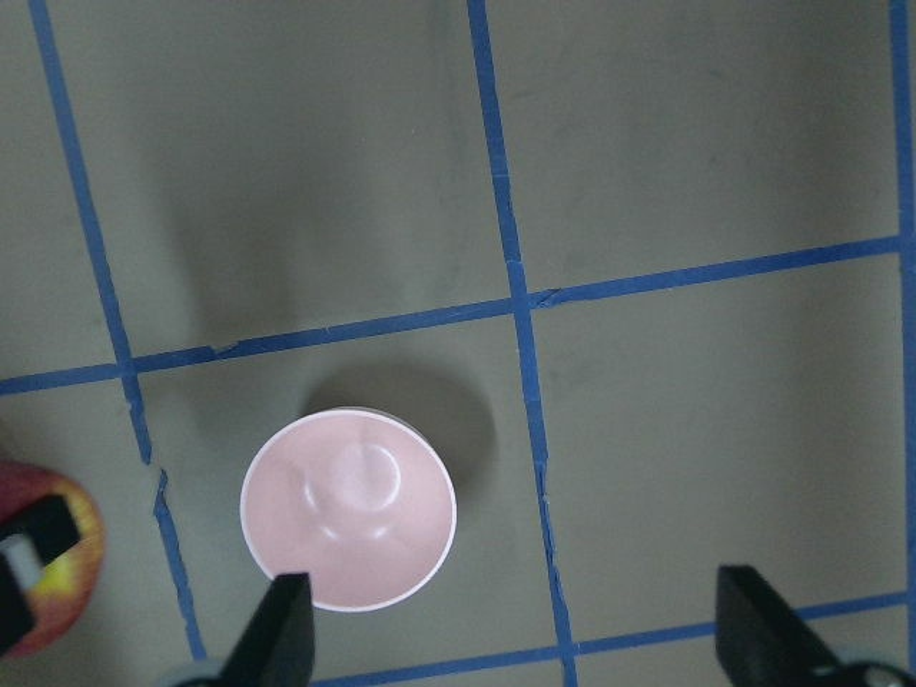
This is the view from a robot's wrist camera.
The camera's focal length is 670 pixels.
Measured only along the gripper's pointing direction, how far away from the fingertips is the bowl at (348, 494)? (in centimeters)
25.1 cm

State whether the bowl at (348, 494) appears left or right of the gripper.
Left

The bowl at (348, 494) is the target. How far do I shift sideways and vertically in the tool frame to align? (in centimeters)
Left 8.5 cm / down 6.2 cm

